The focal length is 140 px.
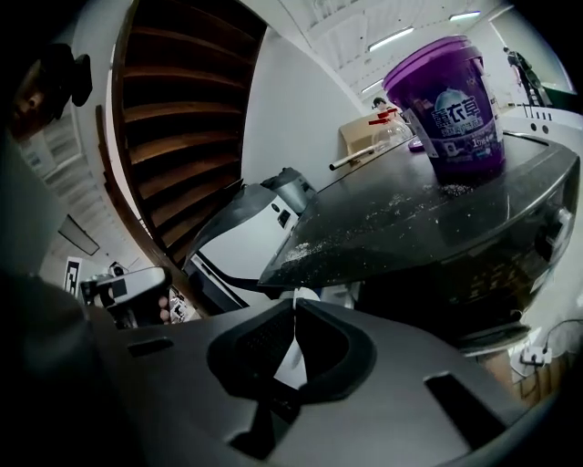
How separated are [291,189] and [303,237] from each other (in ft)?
2.86

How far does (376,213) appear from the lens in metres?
0.20

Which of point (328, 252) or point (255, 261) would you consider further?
point (255, 261)

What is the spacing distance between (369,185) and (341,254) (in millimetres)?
229

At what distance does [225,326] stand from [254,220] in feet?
1.62

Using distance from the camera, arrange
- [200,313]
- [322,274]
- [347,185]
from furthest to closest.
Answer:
[200,313] → [347,185] → [322,274]

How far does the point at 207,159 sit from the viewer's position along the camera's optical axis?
47.49 inches

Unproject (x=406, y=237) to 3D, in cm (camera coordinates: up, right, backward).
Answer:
(-0.7, 12.1, -12.6)

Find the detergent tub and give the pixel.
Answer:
(450, 100)

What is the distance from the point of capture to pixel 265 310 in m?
0.08

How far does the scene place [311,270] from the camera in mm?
198

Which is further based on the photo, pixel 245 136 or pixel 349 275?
pixel 245 136

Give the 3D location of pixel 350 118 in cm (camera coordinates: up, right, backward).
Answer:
(109.5, 53.0, -106.4)

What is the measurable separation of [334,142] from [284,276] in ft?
4.81

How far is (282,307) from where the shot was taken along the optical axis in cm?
9.3

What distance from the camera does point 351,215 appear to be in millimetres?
254

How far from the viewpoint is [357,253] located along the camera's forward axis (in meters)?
0.16

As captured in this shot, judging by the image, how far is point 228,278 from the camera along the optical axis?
0.55m
